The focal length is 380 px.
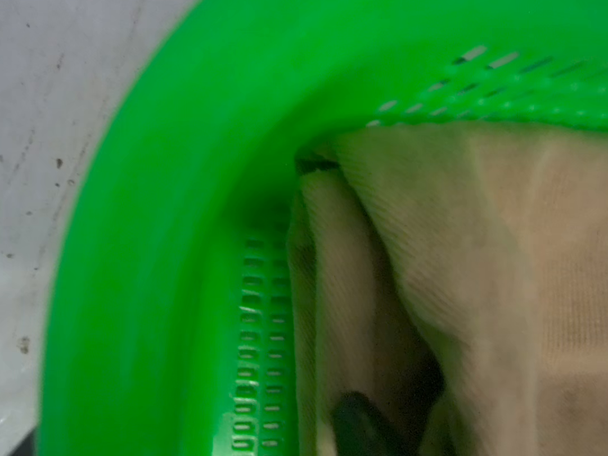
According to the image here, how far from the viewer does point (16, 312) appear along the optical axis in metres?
0.12

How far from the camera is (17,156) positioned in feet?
0.37

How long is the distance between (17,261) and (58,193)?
27 millimetres

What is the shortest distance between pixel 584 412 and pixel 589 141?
74 millimetres

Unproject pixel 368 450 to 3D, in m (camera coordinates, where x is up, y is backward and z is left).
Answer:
(-0.033, -0.067, -0.009)

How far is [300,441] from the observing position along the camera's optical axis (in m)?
0.11

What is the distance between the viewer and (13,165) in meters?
0.11

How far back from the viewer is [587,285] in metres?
0.13

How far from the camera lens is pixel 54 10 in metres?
0.11

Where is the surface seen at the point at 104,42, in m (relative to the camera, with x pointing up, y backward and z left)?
(0.063, -0.120, 0.071)

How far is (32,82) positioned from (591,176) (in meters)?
0.17

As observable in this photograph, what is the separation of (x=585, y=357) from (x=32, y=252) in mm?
178

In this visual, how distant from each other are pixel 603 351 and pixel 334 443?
0.10m

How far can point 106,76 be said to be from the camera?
122 mm

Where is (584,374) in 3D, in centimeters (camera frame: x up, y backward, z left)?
(-3.9, -13.4, -7.9)

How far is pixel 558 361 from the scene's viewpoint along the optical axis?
0.432ft

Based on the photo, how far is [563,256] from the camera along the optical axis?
126 mm

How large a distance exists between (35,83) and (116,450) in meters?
0.12
